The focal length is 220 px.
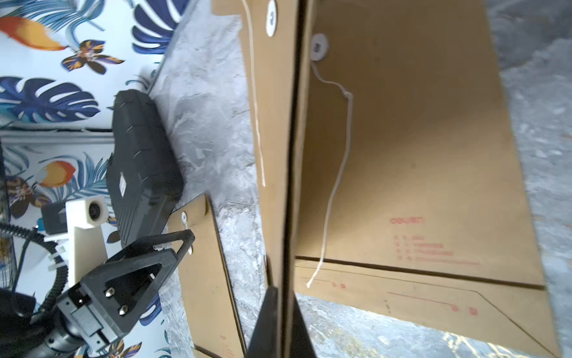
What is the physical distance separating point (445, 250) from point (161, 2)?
22.69 inches

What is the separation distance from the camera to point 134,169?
0.457 metres

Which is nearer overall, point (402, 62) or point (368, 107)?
point (402, 62)

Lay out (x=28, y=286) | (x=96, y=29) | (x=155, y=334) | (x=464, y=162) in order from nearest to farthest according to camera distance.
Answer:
(x=464, y=162)
(x=96, y=29)
(x=28, y=286)
(x=155, y=334)

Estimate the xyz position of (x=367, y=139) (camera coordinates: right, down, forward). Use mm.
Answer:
(74, -34, 201)

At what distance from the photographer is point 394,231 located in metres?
0.196

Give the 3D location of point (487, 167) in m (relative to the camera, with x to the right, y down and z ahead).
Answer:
(0.139, -0.008, 0.153)

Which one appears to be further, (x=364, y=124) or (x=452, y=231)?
(x=364, y=124)

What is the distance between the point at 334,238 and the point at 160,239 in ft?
0.710

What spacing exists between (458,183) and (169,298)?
74.3cm

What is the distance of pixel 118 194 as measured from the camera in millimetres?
591

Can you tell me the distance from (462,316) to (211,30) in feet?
1.491

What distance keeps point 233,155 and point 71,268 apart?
0.224 metres

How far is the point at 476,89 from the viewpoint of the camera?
0.495 ft

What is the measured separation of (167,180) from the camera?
0.449 m

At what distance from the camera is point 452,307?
6.88 inches

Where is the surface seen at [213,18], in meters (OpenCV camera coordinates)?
(-0.117, -0.244, 0.347)

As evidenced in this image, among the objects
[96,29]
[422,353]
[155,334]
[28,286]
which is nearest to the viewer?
[422,353]

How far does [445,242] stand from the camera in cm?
17.3

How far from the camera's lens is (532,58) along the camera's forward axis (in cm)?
13.4

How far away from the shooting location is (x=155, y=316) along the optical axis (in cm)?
72.9

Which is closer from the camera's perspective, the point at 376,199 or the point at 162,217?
the point at 376,199

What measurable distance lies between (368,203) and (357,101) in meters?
0.090
